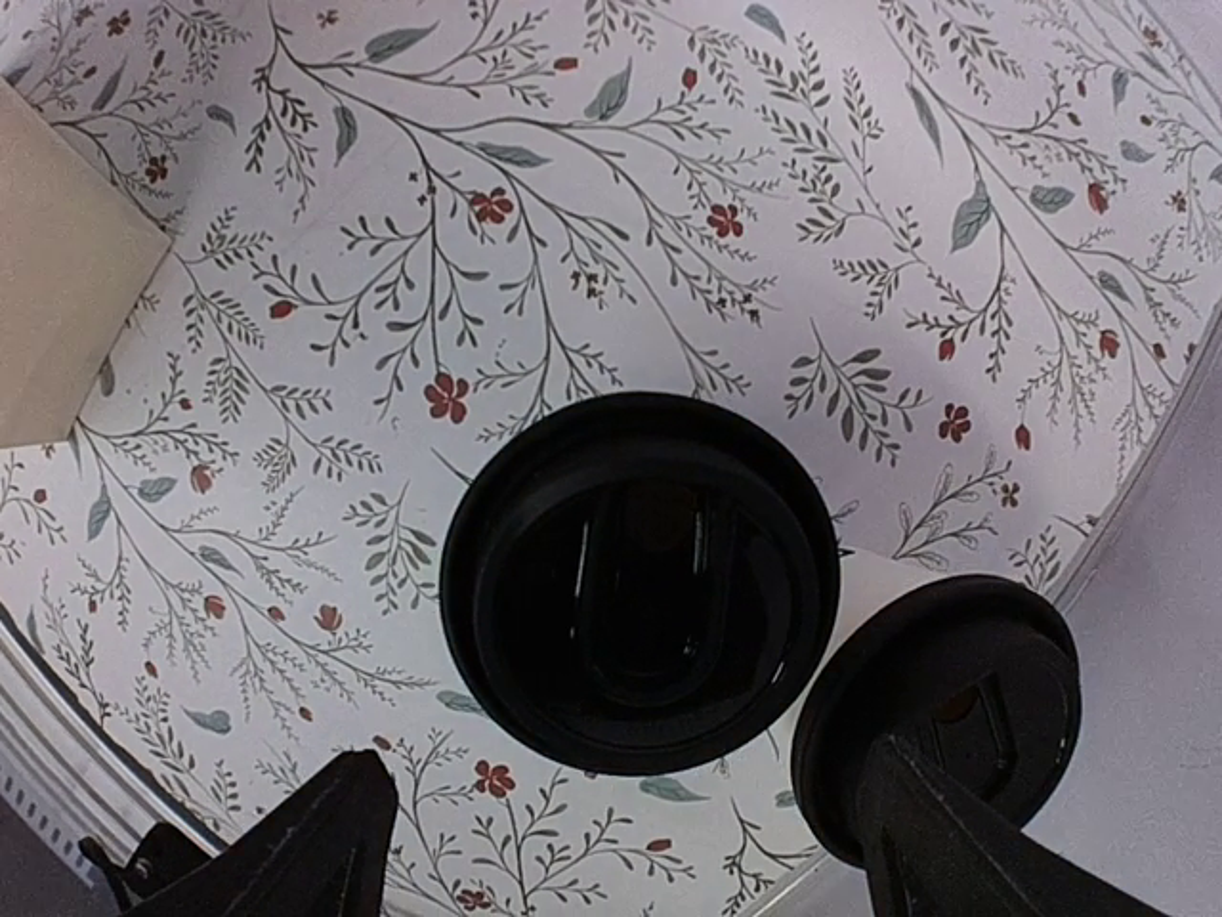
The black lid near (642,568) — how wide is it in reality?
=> 85 millimeters.
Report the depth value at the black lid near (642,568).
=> 126 millimeters.
